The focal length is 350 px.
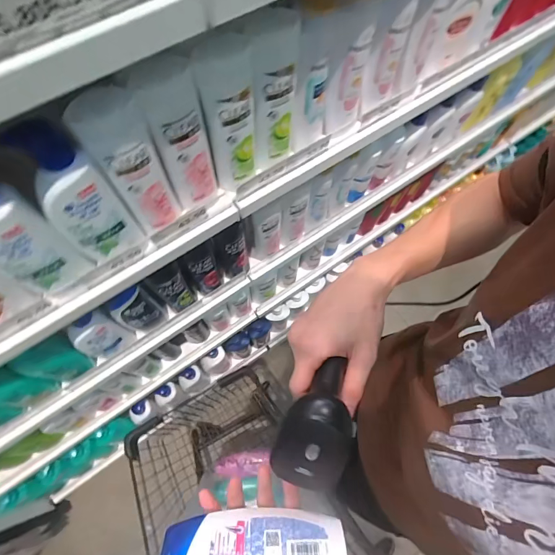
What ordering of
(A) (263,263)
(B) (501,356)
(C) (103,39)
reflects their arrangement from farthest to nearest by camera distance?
(A) (263,263)
(B) (501,356)
(C) (103,39)

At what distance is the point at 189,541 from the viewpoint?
32.7cm

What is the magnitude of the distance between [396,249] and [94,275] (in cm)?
39.6

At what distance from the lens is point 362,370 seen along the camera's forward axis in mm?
328

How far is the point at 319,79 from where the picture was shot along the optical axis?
46.9 cm

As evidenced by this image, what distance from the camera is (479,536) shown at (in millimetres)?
287

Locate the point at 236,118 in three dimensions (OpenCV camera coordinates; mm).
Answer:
(-51, -195, 428)

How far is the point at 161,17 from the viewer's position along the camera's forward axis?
254 millimetres

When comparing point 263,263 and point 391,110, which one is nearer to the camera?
point 391,110

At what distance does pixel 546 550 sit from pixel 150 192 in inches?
19.35

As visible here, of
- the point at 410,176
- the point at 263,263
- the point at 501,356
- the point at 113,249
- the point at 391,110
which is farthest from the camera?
the point at 410,176

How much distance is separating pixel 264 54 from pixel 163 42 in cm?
14.7

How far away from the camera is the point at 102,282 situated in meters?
0.50

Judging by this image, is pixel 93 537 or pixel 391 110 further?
pixel 93 537

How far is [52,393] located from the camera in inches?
26.90

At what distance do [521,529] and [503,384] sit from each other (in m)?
0.11

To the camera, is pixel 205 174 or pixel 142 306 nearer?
pixel 205 174

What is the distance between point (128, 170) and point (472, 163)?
126.9cm

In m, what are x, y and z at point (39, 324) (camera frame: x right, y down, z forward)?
(-0.326, 0.064, 0.479)

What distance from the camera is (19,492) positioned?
94.3 centimetres

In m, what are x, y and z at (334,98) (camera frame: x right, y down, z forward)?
(0.085, -0.268, 0.524)

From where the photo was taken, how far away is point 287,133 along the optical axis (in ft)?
1.67

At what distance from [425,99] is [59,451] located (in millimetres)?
1202
